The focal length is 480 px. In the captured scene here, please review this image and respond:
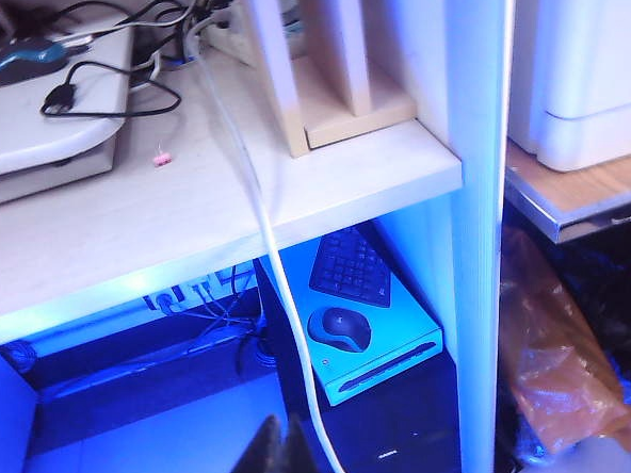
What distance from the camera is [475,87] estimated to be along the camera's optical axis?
0.338 metres

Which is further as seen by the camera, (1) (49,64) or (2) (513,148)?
(1) (49,64)

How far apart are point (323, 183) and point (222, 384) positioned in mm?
895

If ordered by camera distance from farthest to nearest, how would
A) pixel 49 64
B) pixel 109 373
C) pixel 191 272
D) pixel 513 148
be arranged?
pixel 109 373 > pixel 49 64 > pixel 513 148 > pixel 191 272

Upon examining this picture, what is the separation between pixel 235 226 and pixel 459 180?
18.6 centimetres

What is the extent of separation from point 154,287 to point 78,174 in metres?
0.172

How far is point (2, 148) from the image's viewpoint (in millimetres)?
422

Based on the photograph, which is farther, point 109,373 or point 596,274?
point 109,373

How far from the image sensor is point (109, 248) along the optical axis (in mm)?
384

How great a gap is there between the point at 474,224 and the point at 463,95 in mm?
113

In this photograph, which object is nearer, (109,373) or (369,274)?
(369,274)

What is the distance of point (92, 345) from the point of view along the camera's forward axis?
1235 mm

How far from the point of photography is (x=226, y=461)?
1.027 metres

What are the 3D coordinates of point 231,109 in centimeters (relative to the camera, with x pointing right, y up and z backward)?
(-9.4, 14.3, -54.6)

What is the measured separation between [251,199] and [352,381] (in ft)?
0.956

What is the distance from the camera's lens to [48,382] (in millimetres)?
1255

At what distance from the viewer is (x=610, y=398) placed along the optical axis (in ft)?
1.938

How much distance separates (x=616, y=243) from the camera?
673 mm

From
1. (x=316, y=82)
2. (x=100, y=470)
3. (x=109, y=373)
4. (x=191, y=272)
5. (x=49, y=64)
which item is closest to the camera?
(x=191, y=272)

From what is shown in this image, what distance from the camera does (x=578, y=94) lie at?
1.189ft

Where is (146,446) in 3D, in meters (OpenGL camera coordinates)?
(-0.370, -0.461, -1.086)

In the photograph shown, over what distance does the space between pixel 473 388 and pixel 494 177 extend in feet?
1.071

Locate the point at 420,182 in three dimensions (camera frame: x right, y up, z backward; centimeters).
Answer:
(8.5, 4.3, -38.8)
